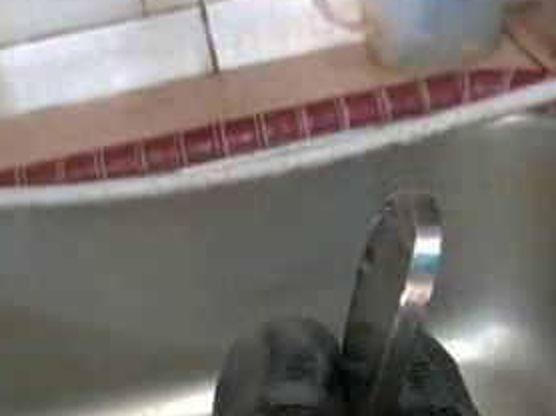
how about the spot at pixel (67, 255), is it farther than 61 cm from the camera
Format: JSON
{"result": false}
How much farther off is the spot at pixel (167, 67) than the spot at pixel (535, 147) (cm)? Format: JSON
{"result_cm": 7.9}
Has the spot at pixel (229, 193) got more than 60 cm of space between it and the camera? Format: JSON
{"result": false}
